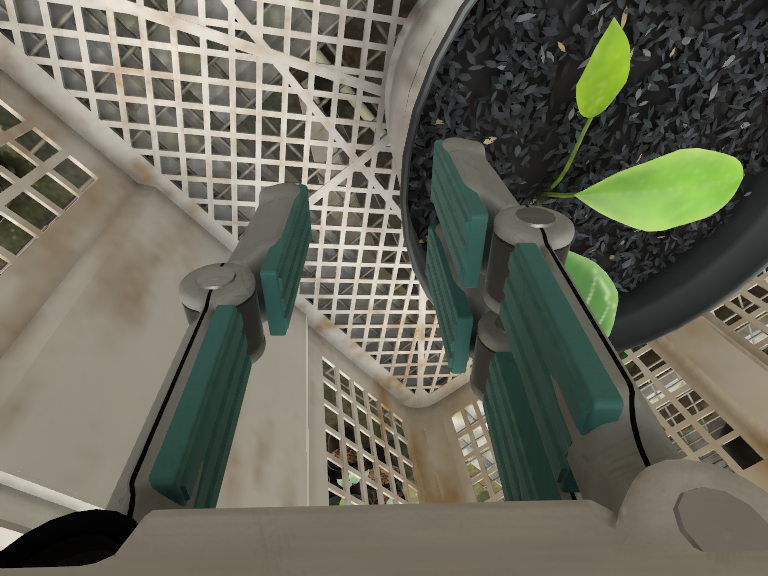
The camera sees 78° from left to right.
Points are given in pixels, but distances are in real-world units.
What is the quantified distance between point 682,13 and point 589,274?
0.333 feet

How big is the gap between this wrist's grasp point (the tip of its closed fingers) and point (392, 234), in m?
0.384

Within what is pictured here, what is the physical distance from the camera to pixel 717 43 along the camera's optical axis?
182 mm

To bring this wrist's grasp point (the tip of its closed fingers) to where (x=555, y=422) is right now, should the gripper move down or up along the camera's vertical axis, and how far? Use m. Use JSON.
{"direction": "down", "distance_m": 0.031}

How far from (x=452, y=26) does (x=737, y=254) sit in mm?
185

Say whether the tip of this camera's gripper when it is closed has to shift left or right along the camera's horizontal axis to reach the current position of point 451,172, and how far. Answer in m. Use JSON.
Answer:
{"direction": "right", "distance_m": 0.020}

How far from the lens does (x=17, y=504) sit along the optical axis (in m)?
0.136

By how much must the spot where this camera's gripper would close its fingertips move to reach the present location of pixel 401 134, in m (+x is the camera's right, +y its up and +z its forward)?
(0.010, 0.046, 0.052)

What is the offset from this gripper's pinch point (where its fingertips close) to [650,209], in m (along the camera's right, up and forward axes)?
(0.095, 0.014, 0.033)

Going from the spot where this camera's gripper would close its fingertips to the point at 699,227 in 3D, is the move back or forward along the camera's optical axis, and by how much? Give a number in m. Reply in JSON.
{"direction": "forward", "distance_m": 0.108}

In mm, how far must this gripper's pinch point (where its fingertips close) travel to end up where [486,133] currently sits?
89

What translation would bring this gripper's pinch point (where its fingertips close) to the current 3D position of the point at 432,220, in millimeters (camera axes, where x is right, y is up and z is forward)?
(24, 15, 70)

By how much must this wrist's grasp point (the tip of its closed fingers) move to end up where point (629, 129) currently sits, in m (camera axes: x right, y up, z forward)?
(0.106, 0.053, 0.069)

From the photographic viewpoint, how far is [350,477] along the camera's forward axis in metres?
1.464

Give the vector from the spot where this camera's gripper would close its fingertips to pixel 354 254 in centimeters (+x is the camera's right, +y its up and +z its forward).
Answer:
(-1.6, 1.0, 19.2)

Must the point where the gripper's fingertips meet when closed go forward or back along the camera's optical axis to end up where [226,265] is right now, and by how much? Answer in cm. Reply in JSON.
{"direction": "back", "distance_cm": 3.0}

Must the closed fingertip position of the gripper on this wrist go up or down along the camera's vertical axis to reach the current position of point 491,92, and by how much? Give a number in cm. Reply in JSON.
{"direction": "up", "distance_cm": 6.0}

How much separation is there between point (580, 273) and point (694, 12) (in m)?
0.109

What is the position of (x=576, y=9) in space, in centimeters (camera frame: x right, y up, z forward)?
(6.9, 9.9, 16.9)

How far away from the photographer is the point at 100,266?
0.200 metres
